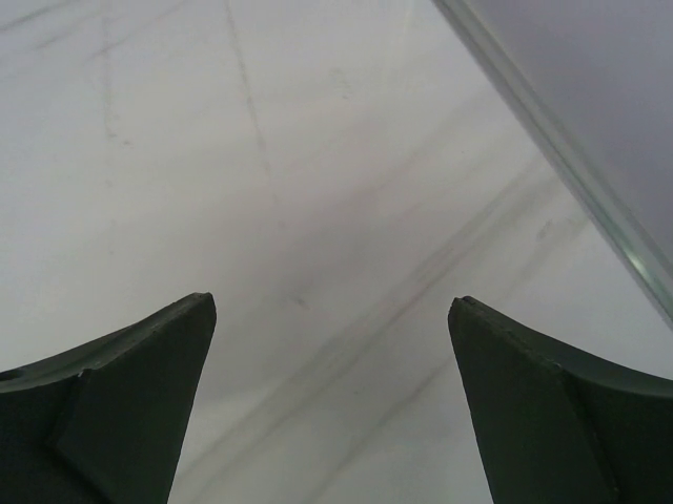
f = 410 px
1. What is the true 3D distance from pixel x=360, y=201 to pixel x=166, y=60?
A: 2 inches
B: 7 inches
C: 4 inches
B
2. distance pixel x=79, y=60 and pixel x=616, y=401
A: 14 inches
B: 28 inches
A
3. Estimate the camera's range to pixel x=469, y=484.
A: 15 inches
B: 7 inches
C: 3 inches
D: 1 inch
B
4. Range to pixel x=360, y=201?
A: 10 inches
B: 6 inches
A
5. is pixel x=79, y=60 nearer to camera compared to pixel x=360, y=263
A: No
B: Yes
A
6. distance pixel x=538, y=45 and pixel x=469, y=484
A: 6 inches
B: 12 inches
B
